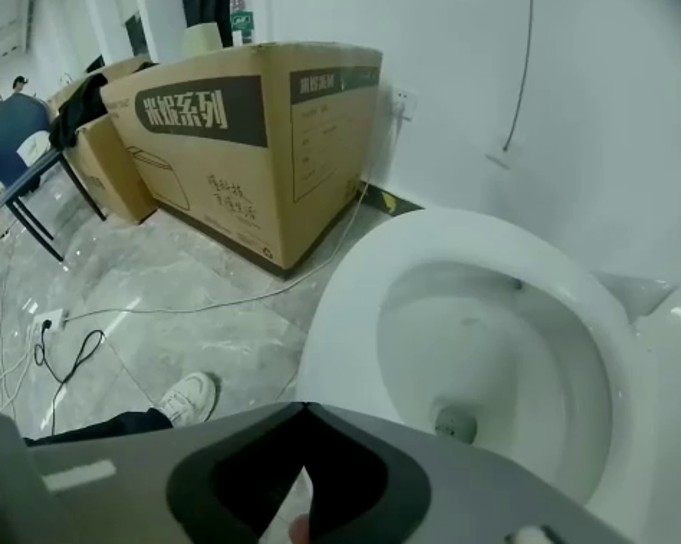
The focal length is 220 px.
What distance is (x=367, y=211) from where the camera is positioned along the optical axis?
868mm

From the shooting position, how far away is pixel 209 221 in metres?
0.62

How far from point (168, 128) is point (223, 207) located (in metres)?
0.23

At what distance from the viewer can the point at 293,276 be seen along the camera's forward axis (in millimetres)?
641

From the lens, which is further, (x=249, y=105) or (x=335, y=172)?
(x=335, y=172)

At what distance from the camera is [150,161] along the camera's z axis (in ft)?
1.63

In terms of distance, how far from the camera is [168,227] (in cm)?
69.8

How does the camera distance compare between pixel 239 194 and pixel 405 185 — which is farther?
pixel 405 185

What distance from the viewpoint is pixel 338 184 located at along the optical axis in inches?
24.63

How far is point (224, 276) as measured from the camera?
1.987 feet

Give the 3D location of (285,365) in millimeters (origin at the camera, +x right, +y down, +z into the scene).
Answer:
(-131, 224, 478)

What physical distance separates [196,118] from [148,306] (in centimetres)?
53.6

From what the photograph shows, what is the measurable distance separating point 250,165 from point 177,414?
50.9 centimetres

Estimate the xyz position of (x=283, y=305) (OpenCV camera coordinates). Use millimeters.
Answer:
(-156, 90, 579)

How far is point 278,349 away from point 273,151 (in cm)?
43.1

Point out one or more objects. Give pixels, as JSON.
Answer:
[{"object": "blue chair", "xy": [15, 142]}, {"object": "bowl", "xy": [482, 356]}]

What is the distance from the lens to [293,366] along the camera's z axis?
481 mm

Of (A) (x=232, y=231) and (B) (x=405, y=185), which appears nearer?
(A) (x=232, y=231)
